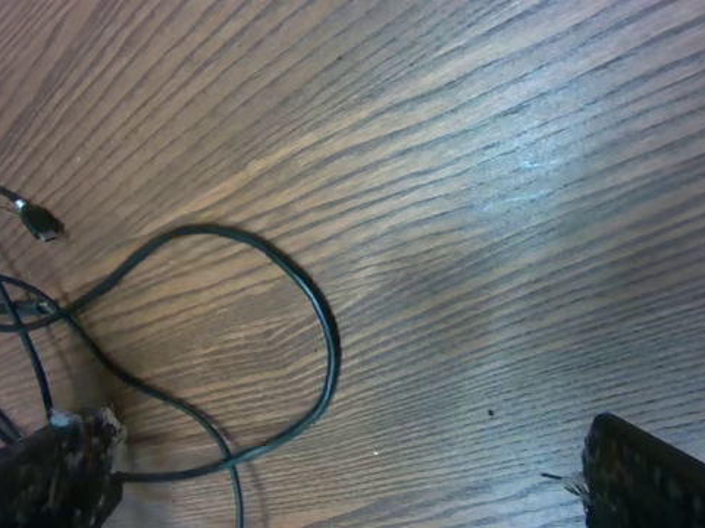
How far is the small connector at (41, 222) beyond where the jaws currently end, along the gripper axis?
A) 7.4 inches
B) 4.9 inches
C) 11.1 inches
A)
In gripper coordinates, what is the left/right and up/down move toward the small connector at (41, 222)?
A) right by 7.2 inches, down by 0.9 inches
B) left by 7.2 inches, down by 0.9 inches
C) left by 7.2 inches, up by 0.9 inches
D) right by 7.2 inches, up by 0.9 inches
B)
